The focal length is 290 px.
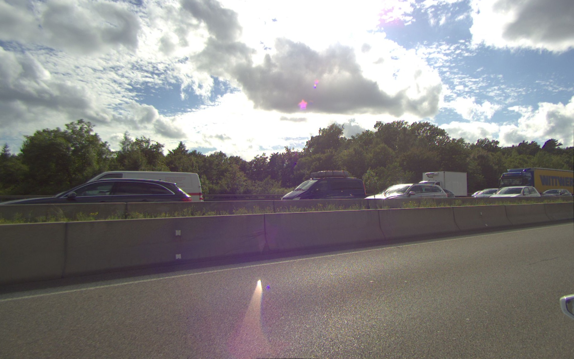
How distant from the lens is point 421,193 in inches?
527

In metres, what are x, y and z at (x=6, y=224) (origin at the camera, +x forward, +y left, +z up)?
(4.35, 4.18, -0.61)

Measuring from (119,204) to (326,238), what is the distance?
460 centimetres

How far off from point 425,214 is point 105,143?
33043 millimetres

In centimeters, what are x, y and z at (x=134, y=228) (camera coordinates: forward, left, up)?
(522, 274, -80)

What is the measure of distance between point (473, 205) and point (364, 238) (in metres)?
5.60

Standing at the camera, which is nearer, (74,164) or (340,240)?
(340,240)

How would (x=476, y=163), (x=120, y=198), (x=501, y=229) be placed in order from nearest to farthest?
(x=120, y=198) → (x=501, y=229) → (x=476, y=163)

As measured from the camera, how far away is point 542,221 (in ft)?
40.2

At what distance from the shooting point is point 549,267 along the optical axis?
213 inches

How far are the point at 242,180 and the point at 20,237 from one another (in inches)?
1323

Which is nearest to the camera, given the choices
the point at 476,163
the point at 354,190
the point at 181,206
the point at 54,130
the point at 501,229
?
the point at 181,206

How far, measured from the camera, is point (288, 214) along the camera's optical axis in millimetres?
6792

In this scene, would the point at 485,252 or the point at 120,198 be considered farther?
the point at 120,198

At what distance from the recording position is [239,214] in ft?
20.4

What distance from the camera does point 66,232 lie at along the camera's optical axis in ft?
15.5

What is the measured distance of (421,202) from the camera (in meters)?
10.1

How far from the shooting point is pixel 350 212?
7.72 meters

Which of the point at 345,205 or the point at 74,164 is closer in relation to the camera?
the point at 345,205

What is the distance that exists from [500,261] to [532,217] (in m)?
9.18

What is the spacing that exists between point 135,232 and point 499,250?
7.71 m

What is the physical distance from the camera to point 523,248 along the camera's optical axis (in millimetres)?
6981

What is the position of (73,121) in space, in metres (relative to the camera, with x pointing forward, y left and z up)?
(30.30, 22.14, 5.99)
